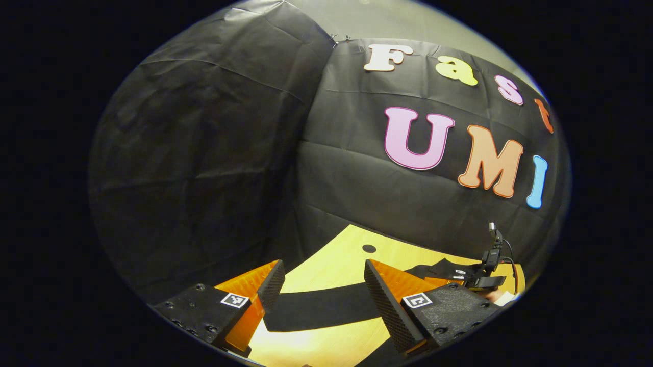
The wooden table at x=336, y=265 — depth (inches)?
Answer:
approximately 15.6 in
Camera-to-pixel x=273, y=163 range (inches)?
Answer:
approximately 27.0 in
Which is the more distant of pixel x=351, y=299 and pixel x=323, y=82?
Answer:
pixel x=323, y=82
